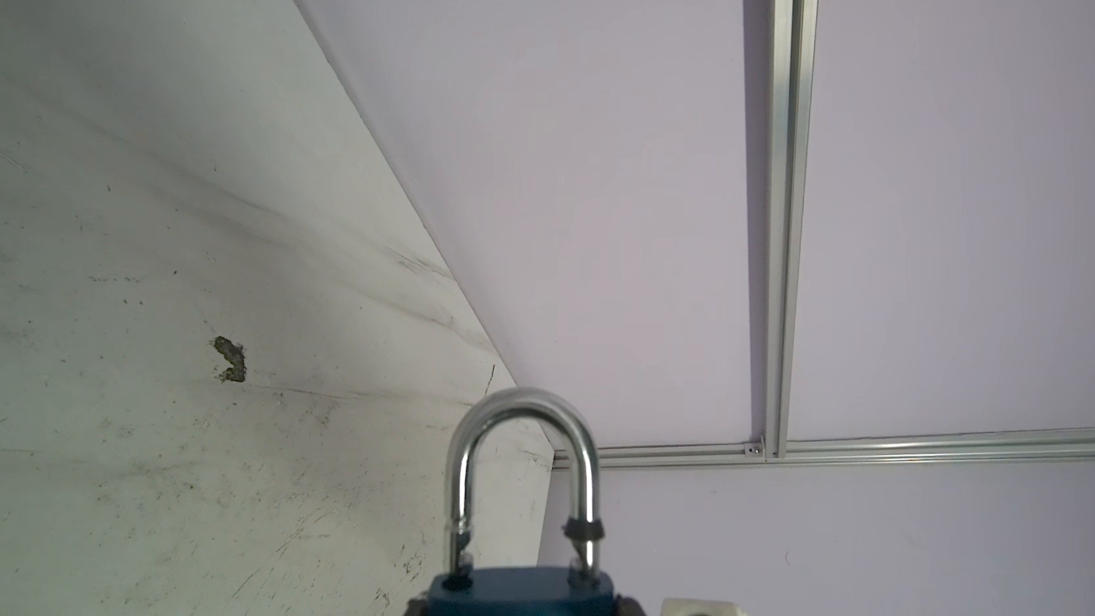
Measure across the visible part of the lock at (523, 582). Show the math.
Real span ~ 3.5 cm
Endpoints: (433, 582), (611, 582)
Apparent span = 611 - 433 = 178 px
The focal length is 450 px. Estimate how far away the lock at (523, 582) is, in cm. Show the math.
Distance from the camera = focal length * real span / apparent span = 450 * 3.5 / 178 = 8.8 cm
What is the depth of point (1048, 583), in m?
0.554
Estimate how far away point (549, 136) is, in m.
0.459
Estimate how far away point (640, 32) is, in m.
0.381
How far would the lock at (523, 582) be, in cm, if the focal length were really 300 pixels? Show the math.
Distance from the camera = focal length * real span / apparent span = 300 * 3.5 / 178 = 5.9 cm
